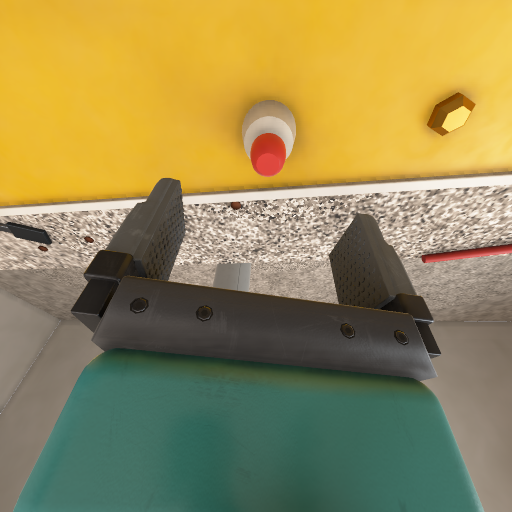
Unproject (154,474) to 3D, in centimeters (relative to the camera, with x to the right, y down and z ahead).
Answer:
(-1.9, 4.1, 4.1)

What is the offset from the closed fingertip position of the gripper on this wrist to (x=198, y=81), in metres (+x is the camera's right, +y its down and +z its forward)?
(-0.055, -0.129, 0.058)

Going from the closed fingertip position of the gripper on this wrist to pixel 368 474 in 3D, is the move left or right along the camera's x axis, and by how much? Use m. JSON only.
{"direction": "right", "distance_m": 0.018}

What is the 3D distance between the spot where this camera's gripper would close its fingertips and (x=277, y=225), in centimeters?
24.7

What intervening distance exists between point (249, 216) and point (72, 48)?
0.824 ft

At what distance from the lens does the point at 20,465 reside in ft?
6.04

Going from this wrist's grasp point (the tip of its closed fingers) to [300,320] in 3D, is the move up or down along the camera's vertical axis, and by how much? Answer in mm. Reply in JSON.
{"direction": "down", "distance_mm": 39}

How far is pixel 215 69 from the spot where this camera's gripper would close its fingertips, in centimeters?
14.9

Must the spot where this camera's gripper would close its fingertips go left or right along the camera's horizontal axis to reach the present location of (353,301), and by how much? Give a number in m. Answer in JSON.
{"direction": "right", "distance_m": 0.044}

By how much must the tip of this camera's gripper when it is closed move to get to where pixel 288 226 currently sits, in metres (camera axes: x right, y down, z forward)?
(0.050, -0.031, 0.244)

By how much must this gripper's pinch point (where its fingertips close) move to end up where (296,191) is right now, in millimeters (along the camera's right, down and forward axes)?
(42, -56, 126)

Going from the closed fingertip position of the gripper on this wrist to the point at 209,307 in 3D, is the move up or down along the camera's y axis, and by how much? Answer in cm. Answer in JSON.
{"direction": "down", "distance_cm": 3.4}

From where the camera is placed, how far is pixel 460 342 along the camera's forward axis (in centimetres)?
206.7

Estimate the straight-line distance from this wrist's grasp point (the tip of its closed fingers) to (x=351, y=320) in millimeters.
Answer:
77

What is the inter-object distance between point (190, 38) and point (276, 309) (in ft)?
0.71

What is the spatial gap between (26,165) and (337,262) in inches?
14.12

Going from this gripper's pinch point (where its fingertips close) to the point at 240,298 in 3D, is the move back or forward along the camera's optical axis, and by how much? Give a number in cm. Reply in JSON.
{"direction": "back", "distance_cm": 6.3}

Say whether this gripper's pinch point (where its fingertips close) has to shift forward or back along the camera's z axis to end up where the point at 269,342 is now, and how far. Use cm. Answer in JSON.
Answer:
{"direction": "back", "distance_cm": 6.9}

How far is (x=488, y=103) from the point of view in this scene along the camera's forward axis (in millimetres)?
189

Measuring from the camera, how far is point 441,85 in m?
0.18
